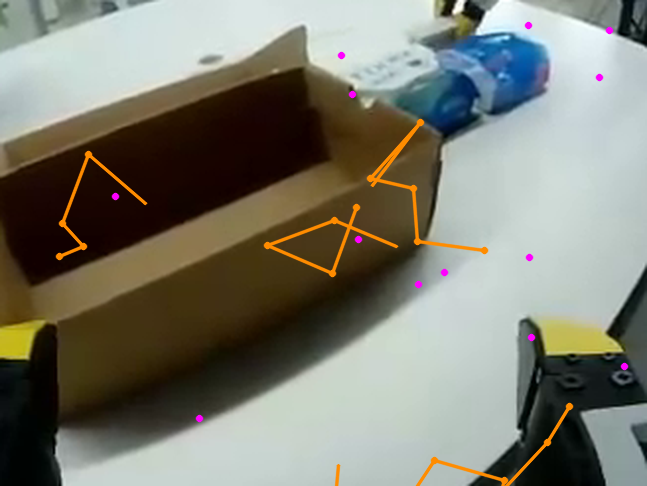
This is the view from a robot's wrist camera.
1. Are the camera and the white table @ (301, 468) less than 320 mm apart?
yep
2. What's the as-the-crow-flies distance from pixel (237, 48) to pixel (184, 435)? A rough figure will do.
568 mm
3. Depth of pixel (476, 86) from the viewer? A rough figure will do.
390 mm
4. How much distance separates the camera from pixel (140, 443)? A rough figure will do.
205 mm
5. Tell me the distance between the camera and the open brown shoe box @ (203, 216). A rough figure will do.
334 mm
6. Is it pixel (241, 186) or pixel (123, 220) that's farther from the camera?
pixel (241, 186)
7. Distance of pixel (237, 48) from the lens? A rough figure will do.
595 mm
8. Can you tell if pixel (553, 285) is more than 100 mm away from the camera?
yep
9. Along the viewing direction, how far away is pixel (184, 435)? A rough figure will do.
211 mm
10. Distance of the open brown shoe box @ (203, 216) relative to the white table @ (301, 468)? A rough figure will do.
214 mm
